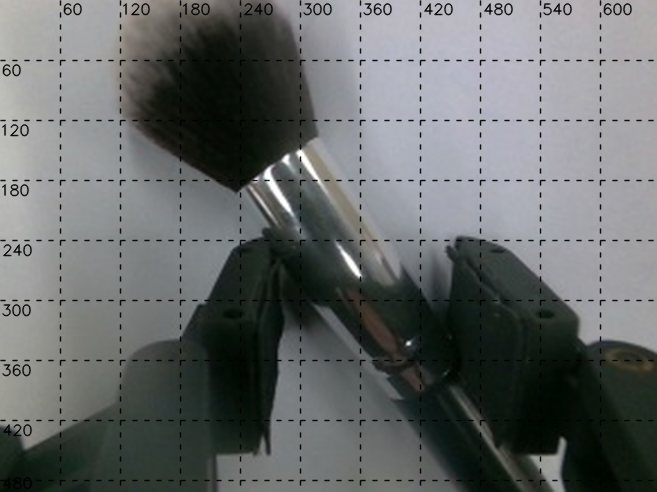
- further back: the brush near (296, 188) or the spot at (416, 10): spot at (416, 10)
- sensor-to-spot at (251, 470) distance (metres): 0.12
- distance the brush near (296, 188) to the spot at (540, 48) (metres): 0.06
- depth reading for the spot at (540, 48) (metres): 0.10
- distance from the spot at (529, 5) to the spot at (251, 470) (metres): 0.12
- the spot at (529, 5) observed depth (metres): 0.10
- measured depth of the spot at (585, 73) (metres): 0.10
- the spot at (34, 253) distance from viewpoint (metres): 0.11
